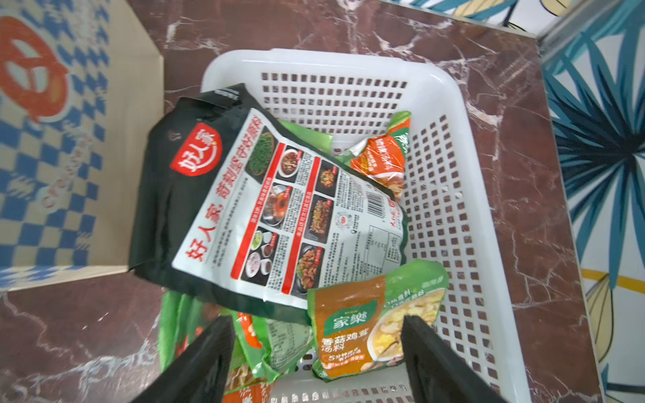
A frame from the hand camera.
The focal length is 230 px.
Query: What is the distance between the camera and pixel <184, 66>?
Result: approx. 33.6cm
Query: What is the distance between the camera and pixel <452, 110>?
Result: approx. 24.3cm
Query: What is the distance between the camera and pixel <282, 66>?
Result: approx. 23.5cm
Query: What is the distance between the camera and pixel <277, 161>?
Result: approx. 25.0cm
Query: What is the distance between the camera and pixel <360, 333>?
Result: approx. 20.3cm
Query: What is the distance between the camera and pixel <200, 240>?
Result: approx. 16.5cm
